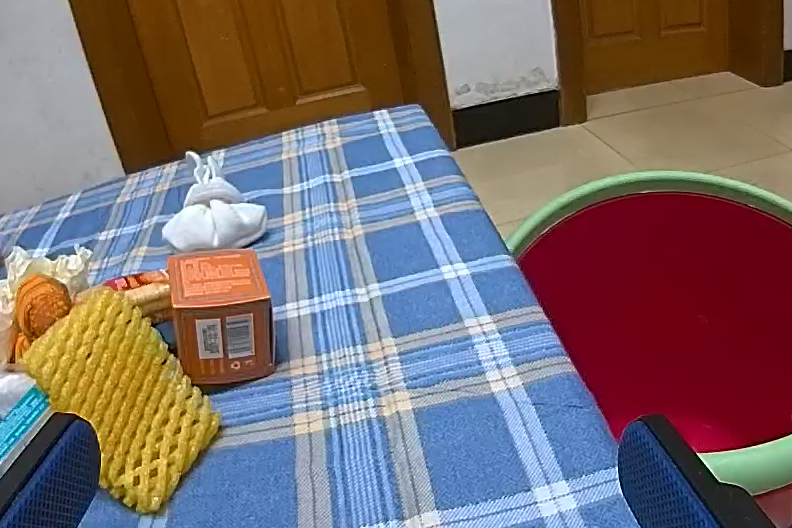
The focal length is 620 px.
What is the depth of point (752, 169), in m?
1.41
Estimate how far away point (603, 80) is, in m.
2.00
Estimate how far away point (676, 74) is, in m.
2.03
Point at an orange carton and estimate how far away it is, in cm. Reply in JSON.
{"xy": [219, 315], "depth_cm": 26.0}
